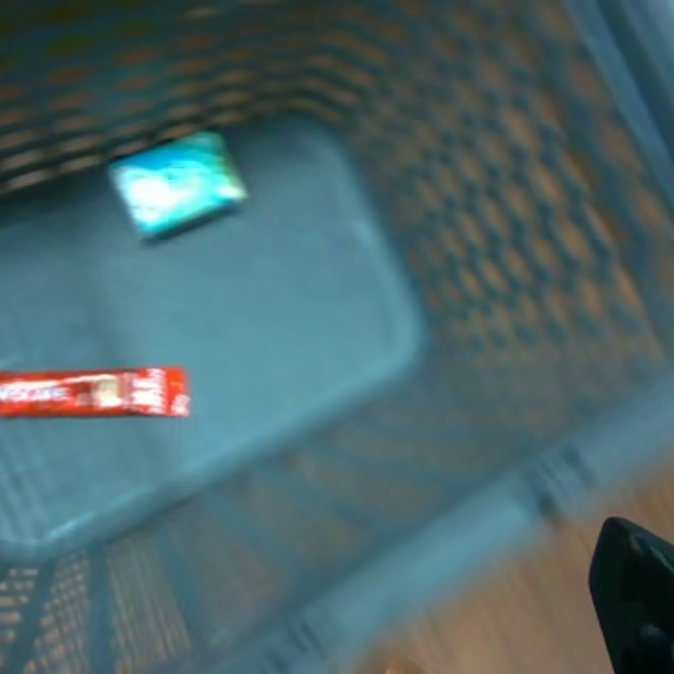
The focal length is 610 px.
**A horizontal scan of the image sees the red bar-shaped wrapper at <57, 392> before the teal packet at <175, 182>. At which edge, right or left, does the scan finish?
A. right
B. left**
A

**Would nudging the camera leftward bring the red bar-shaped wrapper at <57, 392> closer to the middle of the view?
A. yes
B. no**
A

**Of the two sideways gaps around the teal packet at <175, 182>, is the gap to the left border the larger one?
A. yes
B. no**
B

